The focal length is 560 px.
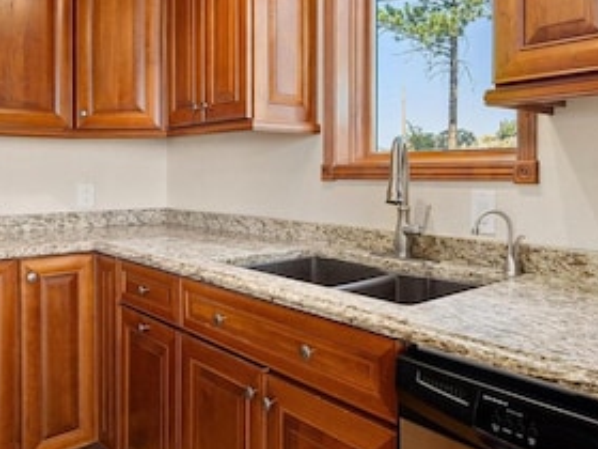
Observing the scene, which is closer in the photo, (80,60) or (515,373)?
(515,373)

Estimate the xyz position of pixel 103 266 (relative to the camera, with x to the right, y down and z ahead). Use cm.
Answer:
(-77, 16, 222)

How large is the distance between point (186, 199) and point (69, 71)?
816 millimetres

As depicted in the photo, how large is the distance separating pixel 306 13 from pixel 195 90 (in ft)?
1.80

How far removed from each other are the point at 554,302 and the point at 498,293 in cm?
13

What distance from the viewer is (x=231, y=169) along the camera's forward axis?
2602 millimetres

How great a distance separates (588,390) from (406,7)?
1.59 m

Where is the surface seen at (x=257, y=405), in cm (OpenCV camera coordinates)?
(-11, 46, 147)

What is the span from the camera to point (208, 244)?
2204mm

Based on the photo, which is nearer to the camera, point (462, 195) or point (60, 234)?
point (462, 195)

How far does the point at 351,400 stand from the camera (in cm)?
122

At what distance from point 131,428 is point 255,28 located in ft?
5.00

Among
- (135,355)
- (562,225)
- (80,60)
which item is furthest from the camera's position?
(80,60)

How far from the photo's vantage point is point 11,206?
259cm

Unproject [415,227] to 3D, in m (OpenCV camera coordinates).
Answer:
(0.39, 0.01, 1.85)

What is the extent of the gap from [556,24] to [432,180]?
2.38ft

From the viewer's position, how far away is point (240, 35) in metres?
2.03

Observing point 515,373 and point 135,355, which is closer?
point 515,373

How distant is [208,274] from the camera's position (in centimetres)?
162

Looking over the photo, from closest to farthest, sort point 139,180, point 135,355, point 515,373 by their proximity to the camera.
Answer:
point 515,373 < point 135,355 < point 139,180

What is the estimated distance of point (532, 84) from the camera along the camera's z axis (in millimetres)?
1215

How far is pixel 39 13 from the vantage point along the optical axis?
2.39 m

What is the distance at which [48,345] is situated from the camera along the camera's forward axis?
217cm
